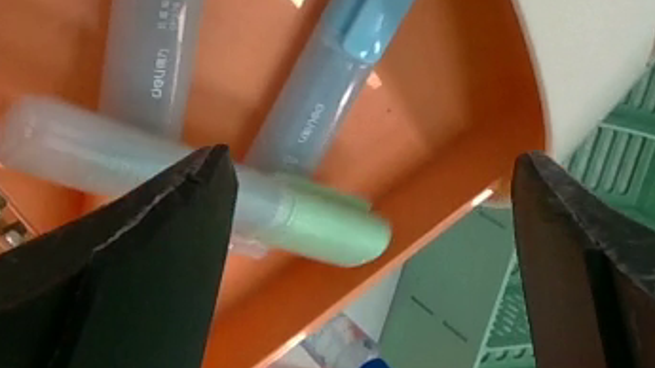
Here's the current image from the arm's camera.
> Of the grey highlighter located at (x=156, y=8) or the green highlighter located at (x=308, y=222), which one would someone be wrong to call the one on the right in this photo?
The grey highlighter.
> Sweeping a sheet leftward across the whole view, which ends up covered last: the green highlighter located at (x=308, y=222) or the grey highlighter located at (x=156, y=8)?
The grey highlighter.
